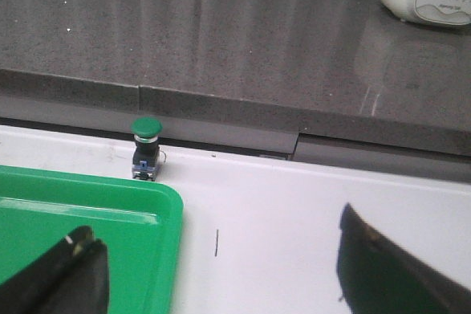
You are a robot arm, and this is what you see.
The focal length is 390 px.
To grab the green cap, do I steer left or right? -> left
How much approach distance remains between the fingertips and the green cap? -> 36 cm
